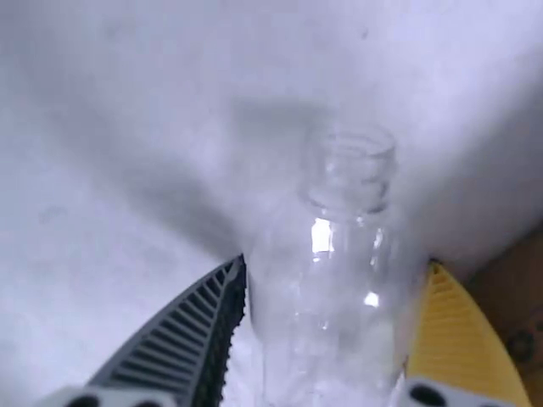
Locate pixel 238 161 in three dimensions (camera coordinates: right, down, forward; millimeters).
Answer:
(-7, -10, 97)

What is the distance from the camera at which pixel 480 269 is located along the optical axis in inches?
4.55

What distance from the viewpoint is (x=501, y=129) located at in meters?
0.089

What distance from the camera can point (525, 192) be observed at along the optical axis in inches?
3.85

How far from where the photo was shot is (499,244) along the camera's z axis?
4.31 inches

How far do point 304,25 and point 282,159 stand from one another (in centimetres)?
3.3

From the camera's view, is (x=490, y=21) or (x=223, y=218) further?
(x=223, y=218)

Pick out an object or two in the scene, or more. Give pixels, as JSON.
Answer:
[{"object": "clear bottle", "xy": [348, 212]}]

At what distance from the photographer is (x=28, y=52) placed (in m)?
0.084

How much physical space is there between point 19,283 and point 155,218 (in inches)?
2.74

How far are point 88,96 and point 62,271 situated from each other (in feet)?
0.237

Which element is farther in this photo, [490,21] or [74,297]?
[74,297]

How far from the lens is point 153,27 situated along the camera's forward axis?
3.06 inches

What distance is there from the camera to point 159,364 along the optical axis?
0.085m

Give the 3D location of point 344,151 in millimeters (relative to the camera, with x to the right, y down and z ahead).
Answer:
(19, -12, 93)

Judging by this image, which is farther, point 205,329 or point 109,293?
point 109,293

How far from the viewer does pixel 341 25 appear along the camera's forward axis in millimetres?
77

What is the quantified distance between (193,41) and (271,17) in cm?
1.7
